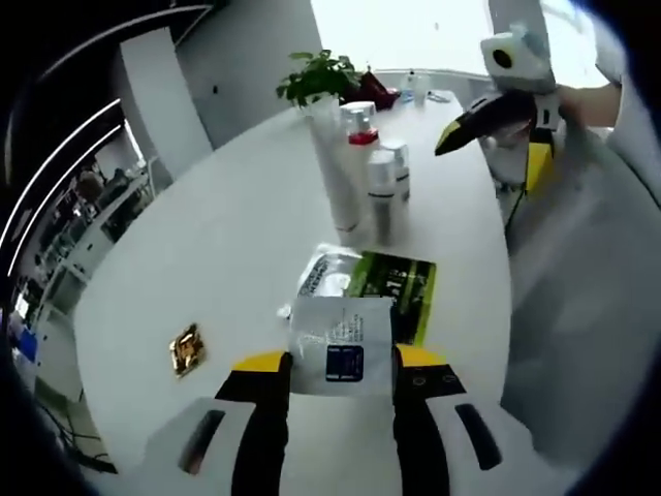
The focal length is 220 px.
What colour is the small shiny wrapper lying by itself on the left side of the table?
Gold
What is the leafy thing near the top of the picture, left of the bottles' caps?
A plant
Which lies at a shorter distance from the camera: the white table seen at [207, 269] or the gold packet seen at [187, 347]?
the gold packet
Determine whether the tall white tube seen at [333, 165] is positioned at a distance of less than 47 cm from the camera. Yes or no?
yes
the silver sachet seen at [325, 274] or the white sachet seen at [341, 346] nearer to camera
the white sachet
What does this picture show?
A gripper with yellow-tipped fingers holds a packet above a table with other packets, some bottles and a plant on it, while another gripper is seen at the upper right.
